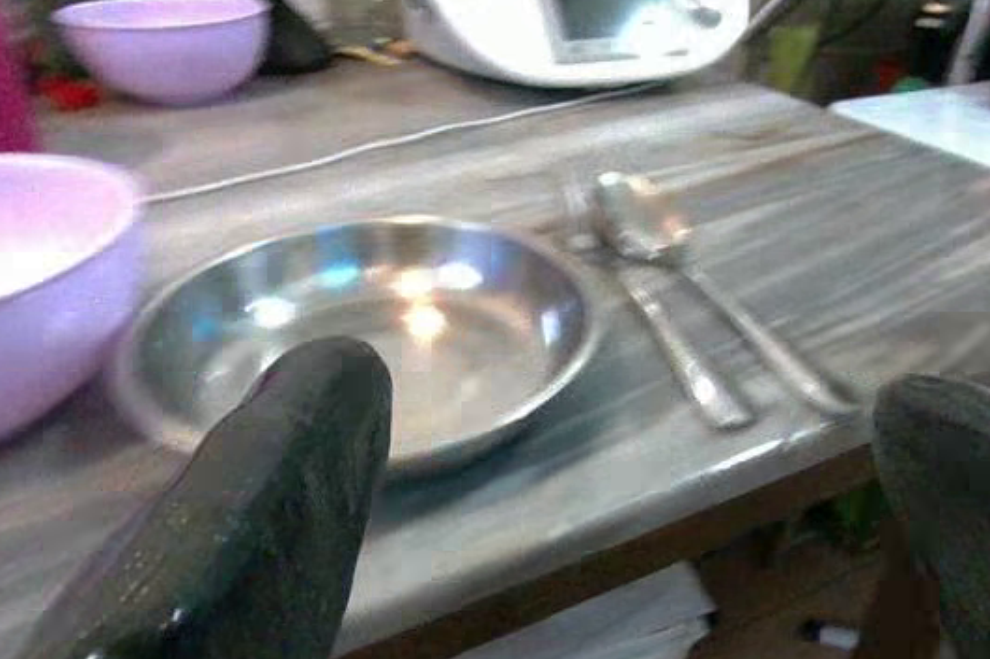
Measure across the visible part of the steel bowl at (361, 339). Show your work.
Real span ~ 15.2 cm
Opposite edges: (139, 316), (585, 364)
Apparent span = sqrt((585 - 139)**2 + (364 - 316)**2) = 449 px
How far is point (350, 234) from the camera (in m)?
0.320
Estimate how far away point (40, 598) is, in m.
0.199
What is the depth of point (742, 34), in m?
0.647
